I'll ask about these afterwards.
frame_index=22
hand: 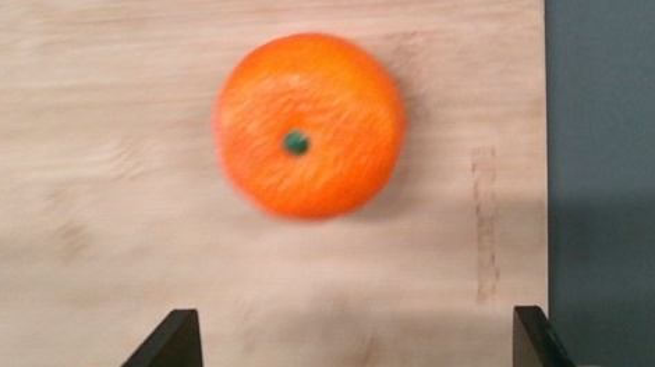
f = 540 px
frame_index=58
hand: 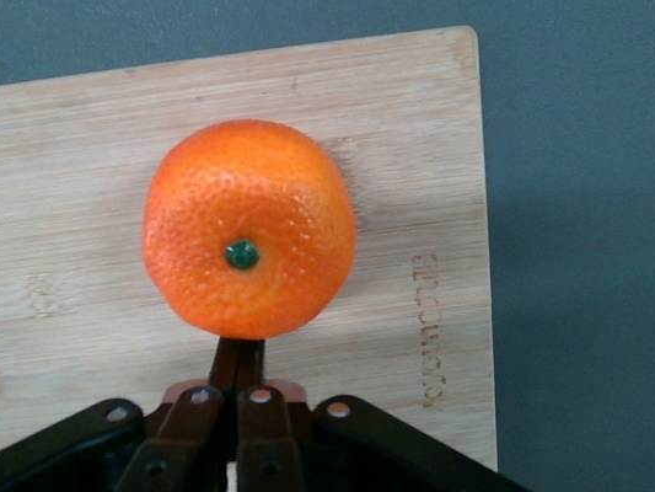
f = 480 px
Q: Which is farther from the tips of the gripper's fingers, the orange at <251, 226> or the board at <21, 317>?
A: The board.
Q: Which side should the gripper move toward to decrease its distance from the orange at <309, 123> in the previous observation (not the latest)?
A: Left.
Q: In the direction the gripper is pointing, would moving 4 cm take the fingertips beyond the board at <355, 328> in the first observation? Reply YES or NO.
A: NO.
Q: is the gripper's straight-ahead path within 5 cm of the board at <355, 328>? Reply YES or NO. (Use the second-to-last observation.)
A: YES.
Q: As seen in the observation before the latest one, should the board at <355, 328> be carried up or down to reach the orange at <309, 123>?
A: Up.
